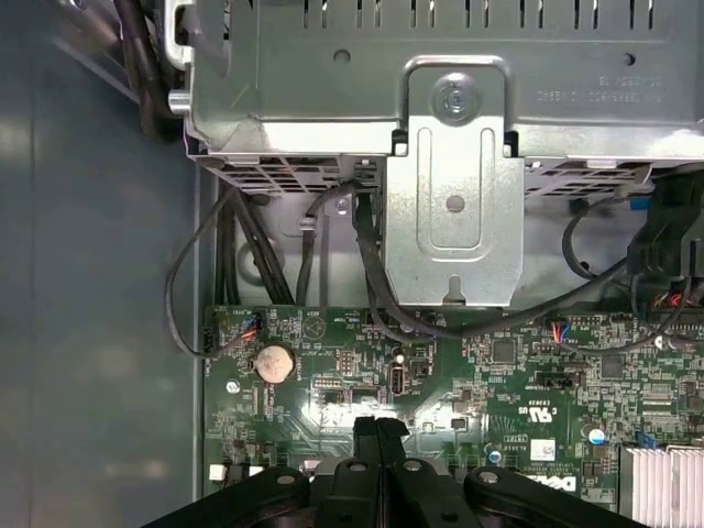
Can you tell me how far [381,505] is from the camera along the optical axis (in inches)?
4.29

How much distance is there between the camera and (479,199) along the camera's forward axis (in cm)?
15.3

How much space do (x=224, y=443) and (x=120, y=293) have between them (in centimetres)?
11.9

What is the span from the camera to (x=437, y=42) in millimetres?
153

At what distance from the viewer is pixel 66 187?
0.425 feet

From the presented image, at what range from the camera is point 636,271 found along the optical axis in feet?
0.602

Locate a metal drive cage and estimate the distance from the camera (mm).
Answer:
[457, 210], 153 mm

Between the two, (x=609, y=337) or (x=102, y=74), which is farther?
(x=609, y=337)

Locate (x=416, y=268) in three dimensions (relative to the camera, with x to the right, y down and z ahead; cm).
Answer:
(2.3, 0.0, 15.3)

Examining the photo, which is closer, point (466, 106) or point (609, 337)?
point (466, 106)

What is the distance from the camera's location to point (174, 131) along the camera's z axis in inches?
7.17

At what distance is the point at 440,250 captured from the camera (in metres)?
0.153

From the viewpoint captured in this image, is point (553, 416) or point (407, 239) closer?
point (407, 239)

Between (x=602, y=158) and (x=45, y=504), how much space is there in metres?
0.209

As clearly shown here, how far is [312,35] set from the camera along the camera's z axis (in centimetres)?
15.4

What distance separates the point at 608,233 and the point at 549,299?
0.166 feet

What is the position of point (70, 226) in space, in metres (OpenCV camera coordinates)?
(-0.085, -0.013, 0.132)

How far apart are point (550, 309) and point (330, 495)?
0.167m
